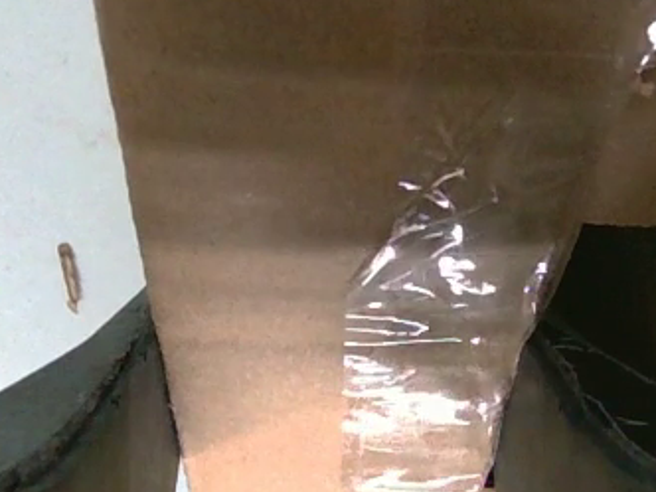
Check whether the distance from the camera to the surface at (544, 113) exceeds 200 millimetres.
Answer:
no
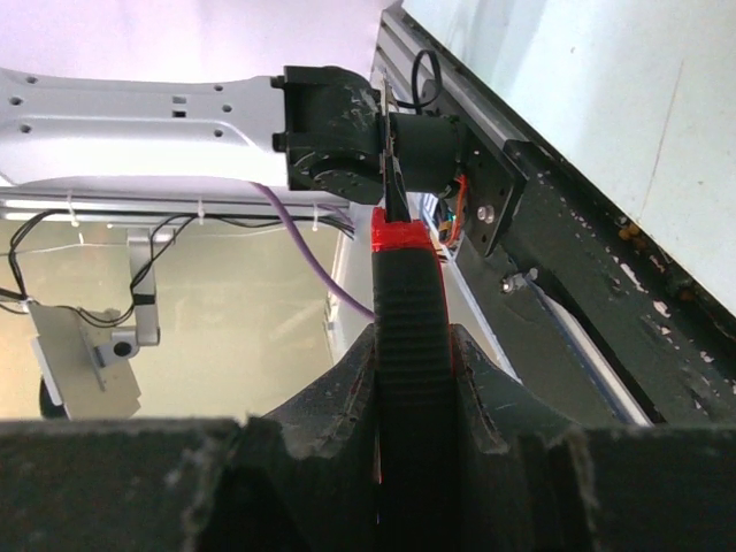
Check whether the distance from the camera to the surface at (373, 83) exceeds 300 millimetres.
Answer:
yes
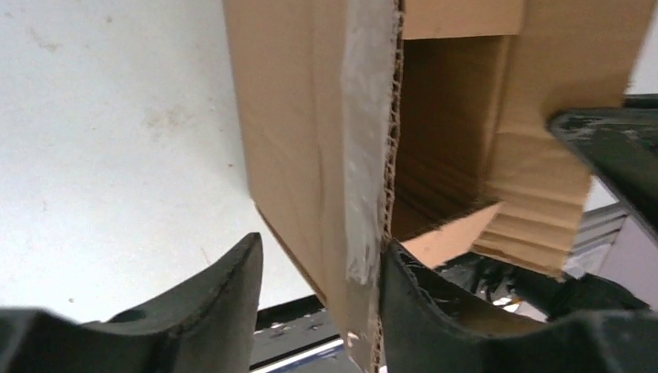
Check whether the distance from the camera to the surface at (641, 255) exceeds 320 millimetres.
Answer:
yes
